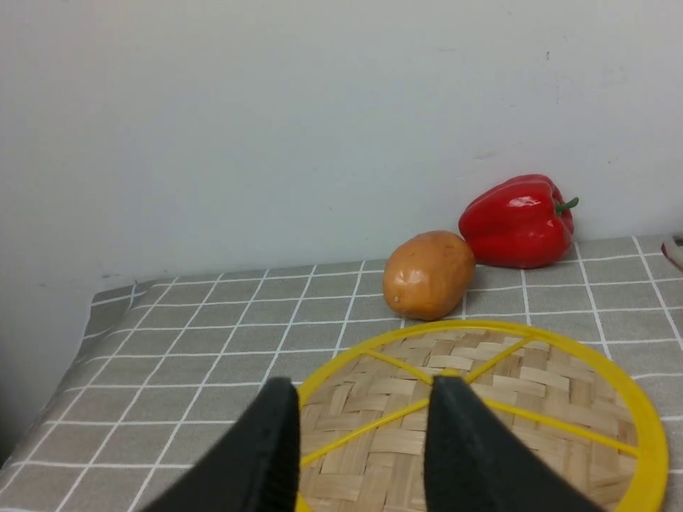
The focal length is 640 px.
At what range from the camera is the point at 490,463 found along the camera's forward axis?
0.276 ft

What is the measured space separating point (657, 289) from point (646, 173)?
0.11 meters

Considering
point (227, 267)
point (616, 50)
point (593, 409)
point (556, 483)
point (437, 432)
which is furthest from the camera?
point (227, 267)

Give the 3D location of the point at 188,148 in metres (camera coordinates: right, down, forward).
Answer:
(-0.135, -0.094, 0.571)

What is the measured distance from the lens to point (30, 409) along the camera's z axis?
0.77 meters

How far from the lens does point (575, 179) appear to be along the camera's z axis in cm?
53.9

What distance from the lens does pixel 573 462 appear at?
315 millimetres

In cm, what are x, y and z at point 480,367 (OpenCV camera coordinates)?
(8.3, 6.6, 38.1)

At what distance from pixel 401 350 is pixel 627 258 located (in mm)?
219

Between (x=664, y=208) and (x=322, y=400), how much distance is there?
13.62 inches

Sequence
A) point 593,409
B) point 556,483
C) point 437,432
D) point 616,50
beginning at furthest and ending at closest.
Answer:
point 616,50
point 593,409
point 437,432
point 556,483

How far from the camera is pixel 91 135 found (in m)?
0.58

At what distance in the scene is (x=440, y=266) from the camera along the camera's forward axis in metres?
0.46

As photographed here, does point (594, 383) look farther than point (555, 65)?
No

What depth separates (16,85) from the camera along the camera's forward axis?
0.56m

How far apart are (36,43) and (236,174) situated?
0.19 metres

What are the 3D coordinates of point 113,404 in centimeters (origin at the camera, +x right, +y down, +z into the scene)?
(-16.0, 10.5, 45.3)

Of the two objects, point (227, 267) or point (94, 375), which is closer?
point (94, 375)

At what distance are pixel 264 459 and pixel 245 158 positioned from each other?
0.50 metres

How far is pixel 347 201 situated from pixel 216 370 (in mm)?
195

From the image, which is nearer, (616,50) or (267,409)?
(267,409)

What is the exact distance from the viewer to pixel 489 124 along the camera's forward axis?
525mm

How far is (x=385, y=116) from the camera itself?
0.53 meters
